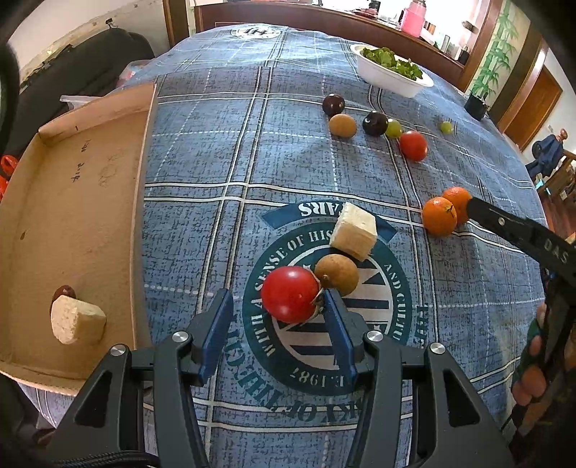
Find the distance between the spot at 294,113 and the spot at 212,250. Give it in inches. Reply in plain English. The Euclidean distance from the spot at 294,113 to the spot at 212,250 measures 7.0 inches.
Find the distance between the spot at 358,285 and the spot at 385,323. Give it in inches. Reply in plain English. The Euclidean distance from the spot at 358,285 to the spot at 385,323 measures 1.3 inches.
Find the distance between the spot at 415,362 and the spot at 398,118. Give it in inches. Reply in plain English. The Euclidean distance from the spot at 415,362 to the spot at 398,118 measures 11.8 inches.
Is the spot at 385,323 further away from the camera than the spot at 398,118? no
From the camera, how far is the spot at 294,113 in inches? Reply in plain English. The scene depth at the spot at 294,113 is 8.7 inches.
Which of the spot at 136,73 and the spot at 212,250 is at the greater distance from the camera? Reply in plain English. Between the spot at 136,73 and the spot at 212,250, the greater distance from the camera belongs to the spot at 136,73.
